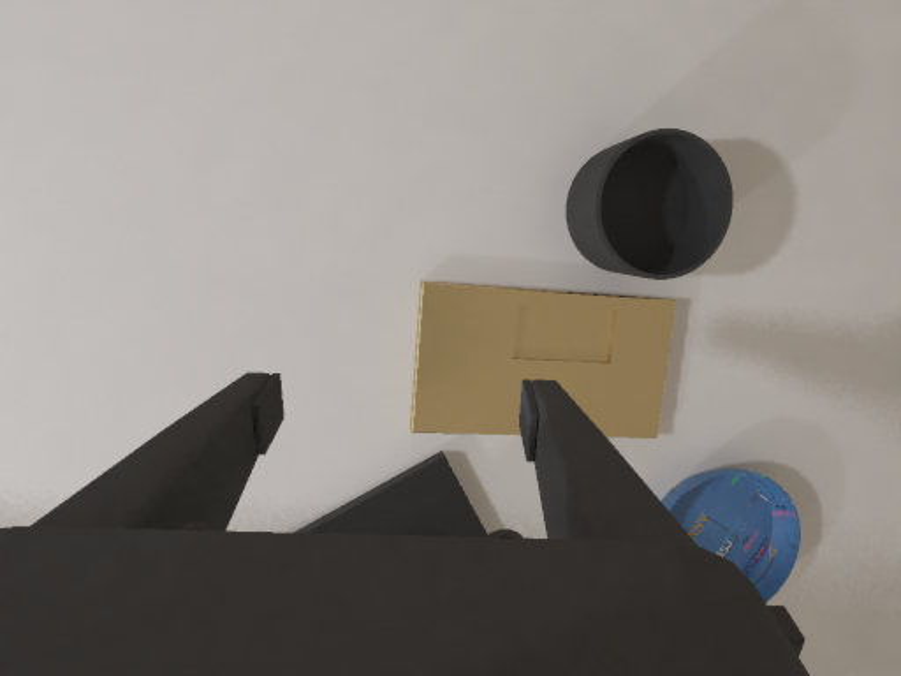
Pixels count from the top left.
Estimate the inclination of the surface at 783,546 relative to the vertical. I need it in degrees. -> 18
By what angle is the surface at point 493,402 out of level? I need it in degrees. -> 0
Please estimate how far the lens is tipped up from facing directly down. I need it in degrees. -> 13
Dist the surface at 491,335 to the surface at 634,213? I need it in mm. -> 84
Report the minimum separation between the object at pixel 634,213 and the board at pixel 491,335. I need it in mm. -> 10
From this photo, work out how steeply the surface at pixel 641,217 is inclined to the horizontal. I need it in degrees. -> 0
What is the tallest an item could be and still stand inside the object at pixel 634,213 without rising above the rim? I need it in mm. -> 28
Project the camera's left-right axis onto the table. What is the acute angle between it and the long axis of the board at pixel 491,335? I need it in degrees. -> 5
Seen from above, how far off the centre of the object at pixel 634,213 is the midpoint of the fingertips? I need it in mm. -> 125
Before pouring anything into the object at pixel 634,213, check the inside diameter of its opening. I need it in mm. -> 55
